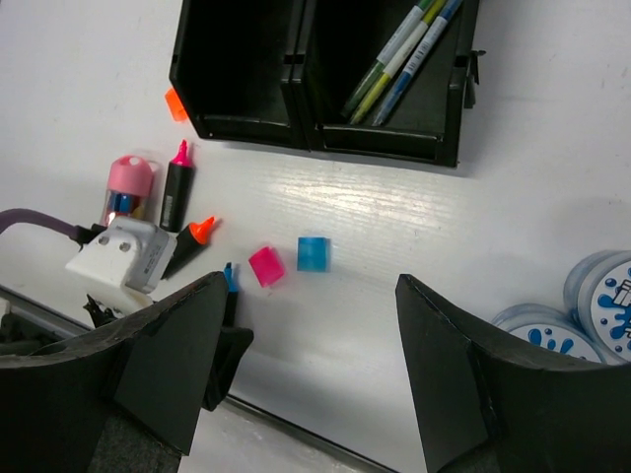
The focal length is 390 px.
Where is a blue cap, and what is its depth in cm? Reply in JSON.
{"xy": [312, 246], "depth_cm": 34.3}
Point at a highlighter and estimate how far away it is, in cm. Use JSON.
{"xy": [180, 171], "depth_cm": 40.2}
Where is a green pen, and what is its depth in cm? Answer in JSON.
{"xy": [412, 19], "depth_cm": 30.6}
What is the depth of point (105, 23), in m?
0.478
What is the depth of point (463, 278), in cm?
30.0
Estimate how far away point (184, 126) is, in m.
0.420
